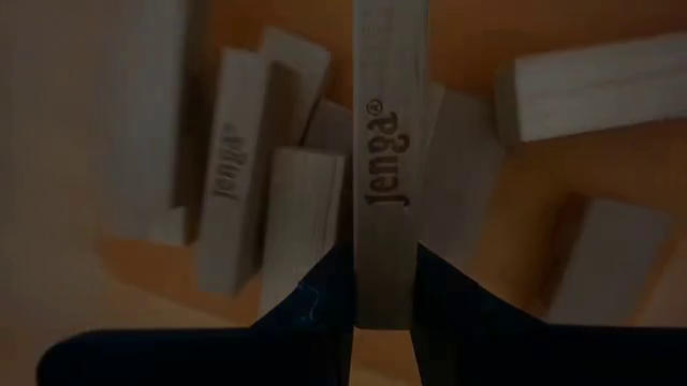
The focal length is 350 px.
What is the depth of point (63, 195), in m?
0.160
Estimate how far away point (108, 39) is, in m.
0.141
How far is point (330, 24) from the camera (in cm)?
12.6
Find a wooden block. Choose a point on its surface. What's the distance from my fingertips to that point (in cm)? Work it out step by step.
Where the fingertips would meet: at (381, 254), depth ≈ 10.9 cm
Wooden block: at (575, 91), depth ≈ 9.4 cm
Forward = object depth - fingertip depth = 9.4 - 10.9 = -1.5 cm
Right of the fingertips ≈ 5.2 cm
Down from the fingertips ≈ -4.7 cm
Distance = sqrt(forward^2 + right^2 + down^2) = sqrt((-1.5)^2 + 5.2^2 + (-4.7)^2) = 7.2 cm
